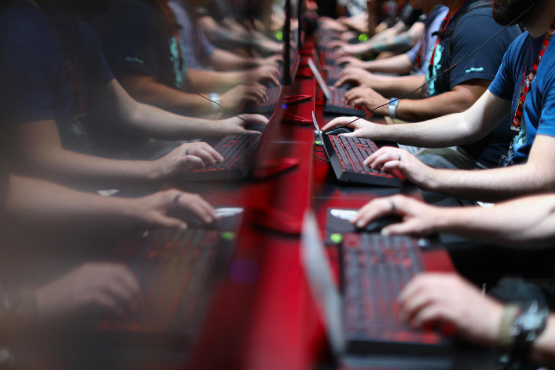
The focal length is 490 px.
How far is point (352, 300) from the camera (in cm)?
86.9
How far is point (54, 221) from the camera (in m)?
0.724
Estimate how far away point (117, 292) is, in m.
0.788
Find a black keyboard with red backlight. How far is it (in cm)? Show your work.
Location: (380, 293)
Opposite edges: (366, 232), (392, 348)
Span in the image = √((392 - 366)² + (348 - 232)²) = 119 px
Physical span ≈ 21.5 cm
Depth = focal length × physical span / span in the image = 490 × 21.5 / 119 = 88.5 cm
